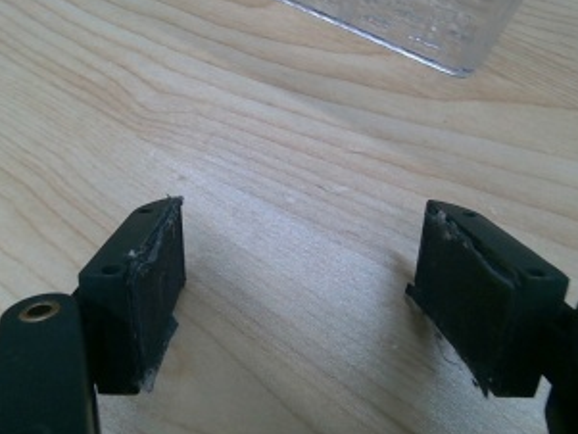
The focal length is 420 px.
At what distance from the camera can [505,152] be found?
0.428ft

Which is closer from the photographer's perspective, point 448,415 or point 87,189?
point 448,415

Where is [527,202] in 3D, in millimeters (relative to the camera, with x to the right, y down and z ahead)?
(68, -4, 122)

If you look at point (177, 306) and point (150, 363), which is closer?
point (150, 363)

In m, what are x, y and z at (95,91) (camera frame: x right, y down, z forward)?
(-0.064, -0.042, 0.135)

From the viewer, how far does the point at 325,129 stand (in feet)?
0.431

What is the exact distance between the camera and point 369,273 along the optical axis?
4.29 inches

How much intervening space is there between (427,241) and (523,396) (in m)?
0.032

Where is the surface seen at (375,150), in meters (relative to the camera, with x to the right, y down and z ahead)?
(0.026, -0.020, 0.128)

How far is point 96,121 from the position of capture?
0.128m

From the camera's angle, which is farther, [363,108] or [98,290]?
[363,108]

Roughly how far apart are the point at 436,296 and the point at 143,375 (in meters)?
0.061

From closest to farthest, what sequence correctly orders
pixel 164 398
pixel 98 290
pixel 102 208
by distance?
pixel 98 290 < pixel 164 398 < pixel 102 208

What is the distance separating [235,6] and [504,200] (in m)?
0.118

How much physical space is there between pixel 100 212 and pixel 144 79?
52 millimetres

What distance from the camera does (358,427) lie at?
0.301 feet

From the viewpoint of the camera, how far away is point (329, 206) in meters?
0.118

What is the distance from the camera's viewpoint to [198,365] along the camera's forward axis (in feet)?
0.314

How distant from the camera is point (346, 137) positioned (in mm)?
130

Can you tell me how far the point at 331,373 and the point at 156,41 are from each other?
0.126 metres

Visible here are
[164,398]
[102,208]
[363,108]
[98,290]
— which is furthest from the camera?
[363,108]

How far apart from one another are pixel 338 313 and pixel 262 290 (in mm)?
20

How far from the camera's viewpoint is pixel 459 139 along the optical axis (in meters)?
0.132
